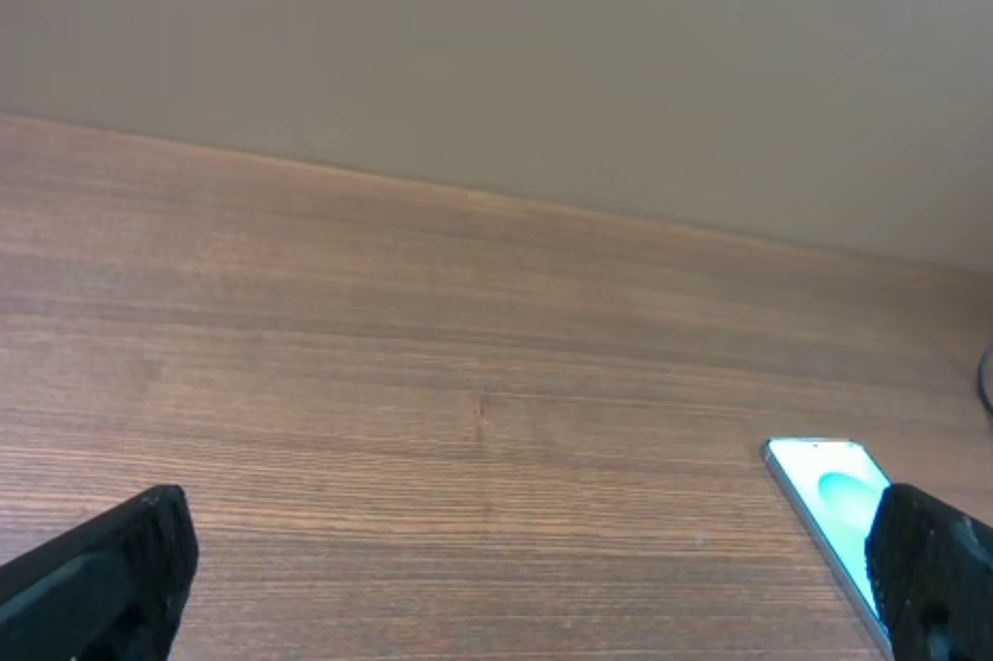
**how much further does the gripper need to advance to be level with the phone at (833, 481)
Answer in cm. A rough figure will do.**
23

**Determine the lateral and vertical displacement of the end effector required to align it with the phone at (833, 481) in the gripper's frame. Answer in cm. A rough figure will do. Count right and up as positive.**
16, -20

